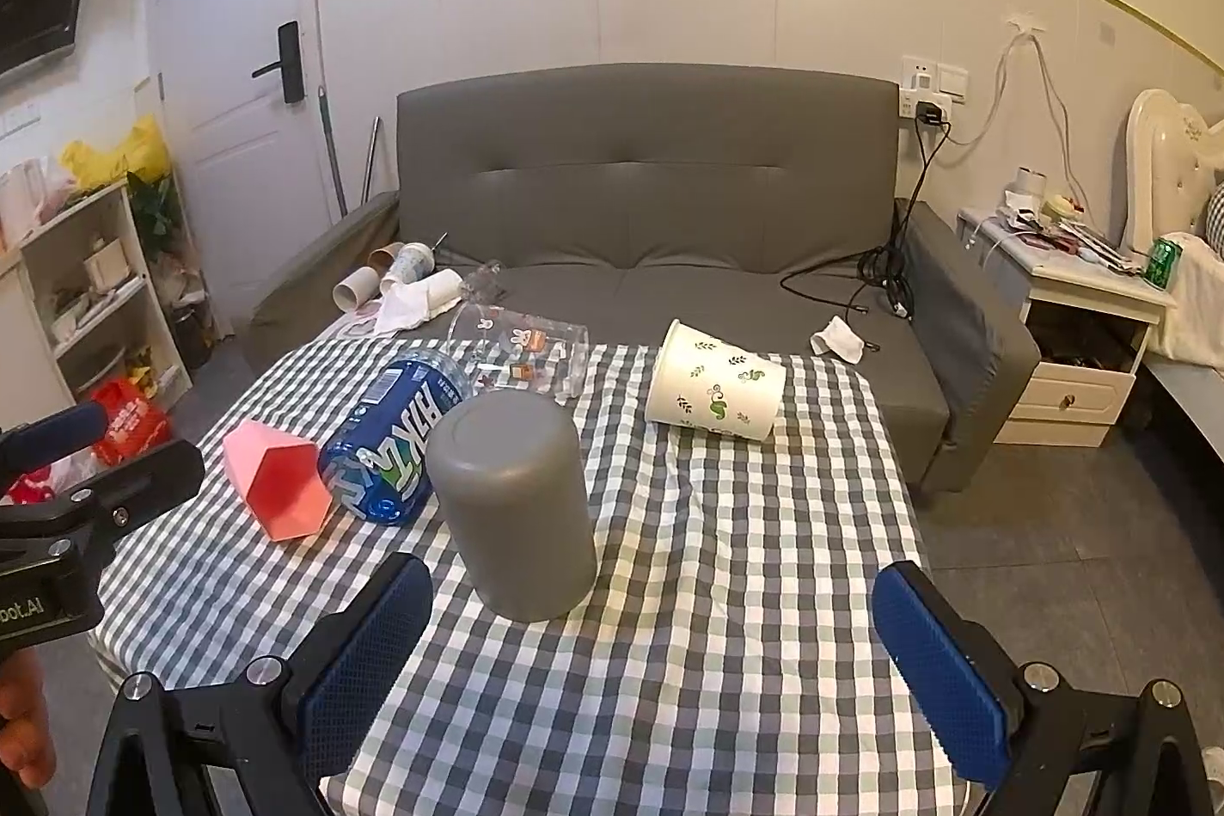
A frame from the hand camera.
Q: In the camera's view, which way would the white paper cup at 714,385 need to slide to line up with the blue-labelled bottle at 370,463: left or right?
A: Left
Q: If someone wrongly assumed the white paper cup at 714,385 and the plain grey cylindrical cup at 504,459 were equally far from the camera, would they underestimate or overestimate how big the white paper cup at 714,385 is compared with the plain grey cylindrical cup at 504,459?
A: Underestimate
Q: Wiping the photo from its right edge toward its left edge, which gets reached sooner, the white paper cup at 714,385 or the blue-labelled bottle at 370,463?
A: The white paper cup
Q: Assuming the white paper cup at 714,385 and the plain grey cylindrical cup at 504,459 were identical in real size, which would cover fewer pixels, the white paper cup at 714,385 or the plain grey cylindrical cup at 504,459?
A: The white paper cup
